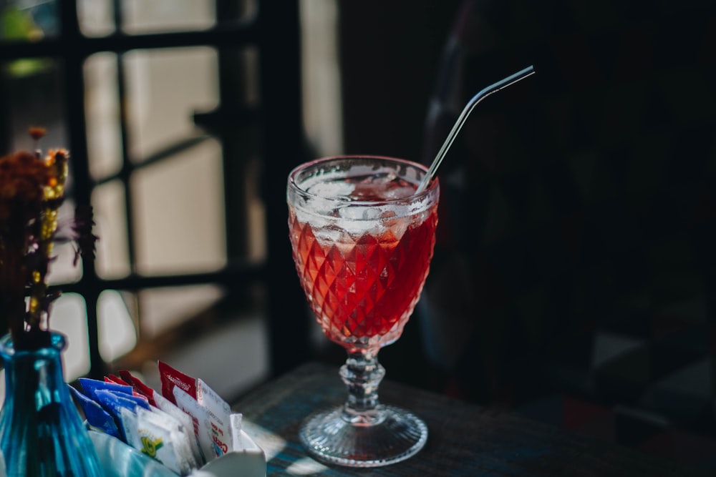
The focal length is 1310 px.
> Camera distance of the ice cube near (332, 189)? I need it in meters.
The ice cube near (332, 189) lies at roughly 0.777 m from the camera.
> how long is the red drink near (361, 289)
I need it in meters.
The longest side of the red drink near (361, 289) is approximately 0.178 m.
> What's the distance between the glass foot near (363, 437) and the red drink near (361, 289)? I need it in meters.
The glass foot near (363, 437) and the red drink near (361, 289) are 0.095 m apart.
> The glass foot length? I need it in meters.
The length of the glass foot is about 0.075 m.
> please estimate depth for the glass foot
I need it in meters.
The glass foot lies at roughly 0.776 m from the camera.
